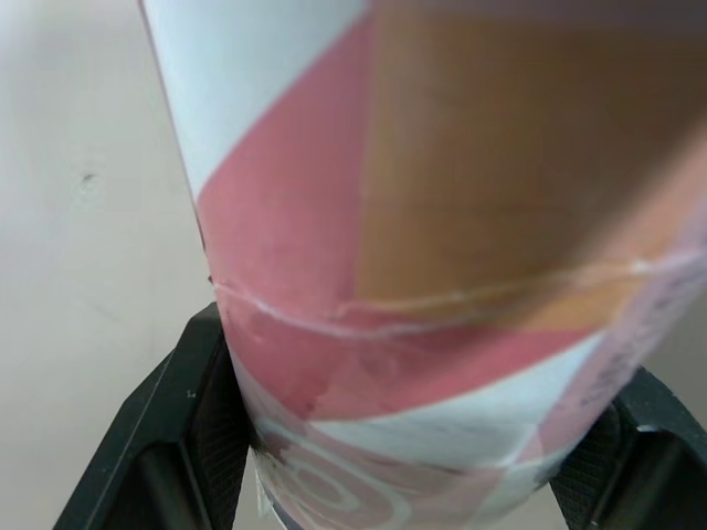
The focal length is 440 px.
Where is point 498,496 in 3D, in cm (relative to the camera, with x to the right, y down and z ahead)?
(2.3, 3.6, 6.6)

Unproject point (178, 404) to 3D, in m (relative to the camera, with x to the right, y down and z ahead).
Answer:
(-0.025, 0.020, 0.061)

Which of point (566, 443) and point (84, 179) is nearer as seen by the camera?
point (566, 443)

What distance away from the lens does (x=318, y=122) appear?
46 millimetres

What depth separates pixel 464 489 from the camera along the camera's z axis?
0.206 ft

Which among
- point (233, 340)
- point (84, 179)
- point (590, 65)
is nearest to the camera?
point (590, 65)

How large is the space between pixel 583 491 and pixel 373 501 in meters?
0.032

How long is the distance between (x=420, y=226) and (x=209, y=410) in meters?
0.040

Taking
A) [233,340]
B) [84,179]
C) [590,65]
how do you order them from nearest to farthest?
1. [590,65]
2. [233,340]
3. [84,179]

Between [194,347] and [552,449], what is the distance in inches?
2.25

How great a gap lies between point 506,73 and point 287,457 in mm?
61

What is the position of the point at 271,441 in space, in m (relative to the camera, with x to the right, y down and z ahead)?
(-0.013, 0.028, 0.069)

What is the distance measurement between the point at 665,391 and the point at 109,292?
12.6 centimetres

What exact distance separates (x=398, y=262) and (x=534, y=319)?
0.059 ft

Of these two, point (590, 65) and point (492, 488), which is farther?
point (492, 488)

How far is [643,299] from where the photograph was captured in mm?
57

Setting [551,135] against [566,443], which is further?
[566,443]

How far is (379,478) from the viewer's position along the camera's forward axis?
61 mm

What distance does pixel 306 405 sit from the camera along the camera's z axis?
5.9 cm

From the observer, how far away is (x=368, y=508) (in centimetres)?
6.7

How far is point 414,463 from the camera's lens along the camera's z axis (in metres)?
0.059

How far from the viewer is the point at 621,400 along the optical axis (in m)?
0.062

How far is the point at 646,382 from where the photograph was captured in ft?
0.212
